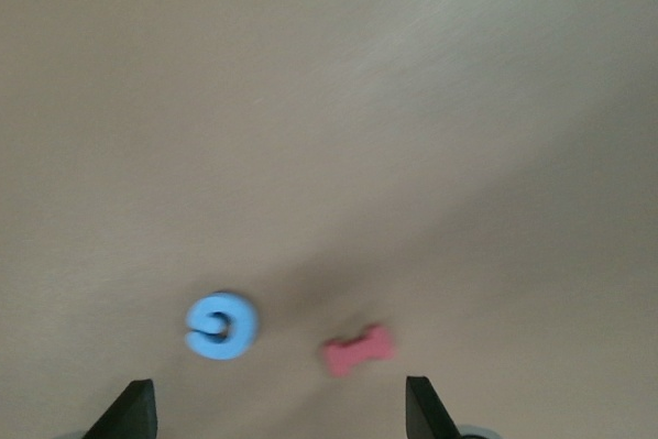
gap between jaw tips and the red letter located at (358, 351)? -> The separation between the fingertips and the red letter located at (358, 351) measures 5.5 centimetres.
